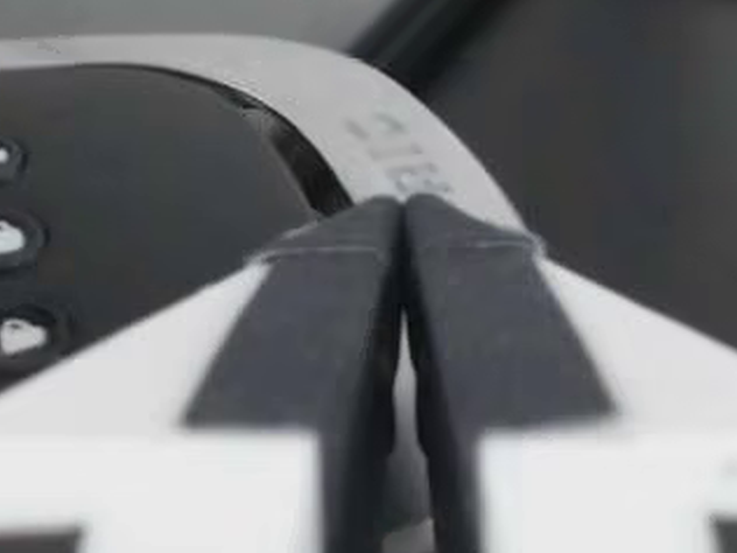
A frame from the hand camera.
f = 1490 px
Is distance camera to the point at (145, 68) smaller than 16 in?
(1) Yes (2) No
=> 1
Tell me which of the point at (469, 68) and the point at (334, 127) is more distant from the lens.
(1) the point at (469, 68) (2) the point at (334, 127)
=> 1
From this vantage point, how far off is the point at (85, 334)?
(1) 12.9 in (2) 6.3 in (3) 26.3 in (4) 3.1 in
=> 2
In this picture, how far from the camera is the point at (101, 176)?
(1) 4.5 in (2) 7.1 in (3) 2.8 in
=> 2
Report the point-to-point distance between the point at (677, 24) and the point at (248, 395).
(1) 12.8 in (2) 23.6 in
=> 2
depth of the point at (248, 395)
(1) 3.0 in (2) 1.7 in (3) 0.9 in (4) 0.5 in
=> 1
